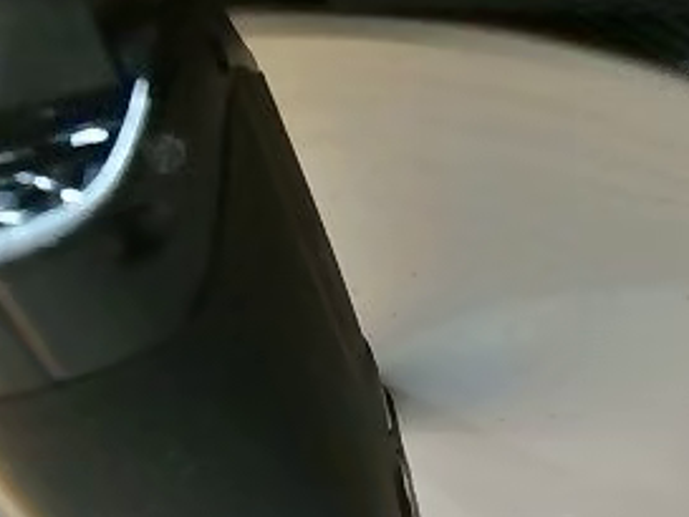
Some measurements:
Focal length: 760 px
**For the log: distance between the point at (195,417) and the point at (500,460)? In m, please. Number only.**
0.089

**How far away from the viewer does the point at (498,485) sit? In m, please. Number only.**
0.140

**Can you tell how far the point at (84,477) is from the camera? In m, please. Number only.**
0.062

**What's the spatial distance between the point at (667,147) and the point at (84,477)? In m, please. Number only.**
0.065

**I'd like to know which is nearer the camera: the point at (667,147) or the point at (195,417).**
point at (195,417)

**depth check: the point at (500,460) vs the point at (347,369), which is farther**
point at (500,460)

